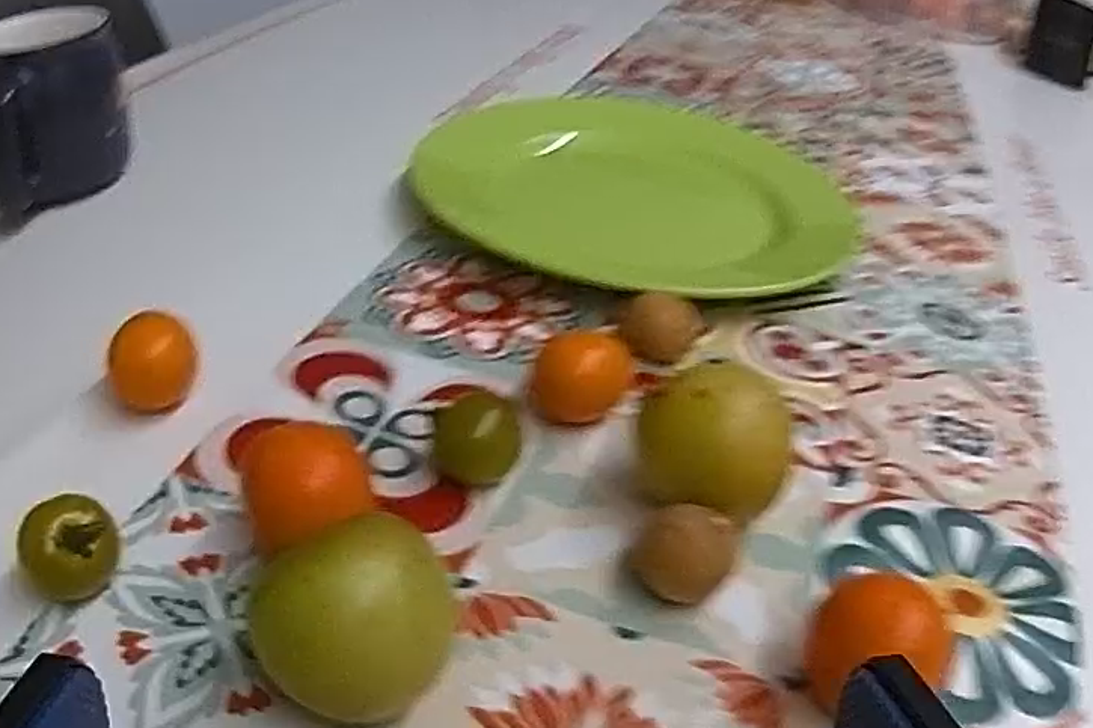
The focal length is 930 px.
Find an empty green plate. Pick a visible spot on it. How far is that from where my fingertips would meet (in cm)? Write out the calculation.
Where the fingertips would meet: pixel (479, 646), depth ≈ 12.9 cm
Empty green plate: pixel (630, 193), depth ≈ 45.5 cm
Forward = object depth - fingertip depth = 45.5 - 12.9 = 32.6 cm
Right of the fingertips ≈ 7.9 cm
Down from the fingertips ≈ -13.5 cm
Total distance = √(forward² + right² + down²) = √(32.6² + 7.9² + (-13.5)²) = 36.2 cm
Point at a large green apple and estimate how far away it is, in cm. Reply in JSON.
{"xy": [352, 615], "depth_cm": 19.4}
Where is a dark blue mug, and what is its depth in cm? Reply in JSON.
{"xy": [42, 107], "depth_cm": 39.7}
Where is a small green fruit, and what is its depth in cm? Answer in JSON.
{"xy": [65, 547], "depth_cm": 23.0}
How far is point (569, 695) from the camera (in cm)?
22.6
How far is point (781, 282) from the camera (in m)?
0.362
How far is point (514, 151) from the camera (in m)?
0.478
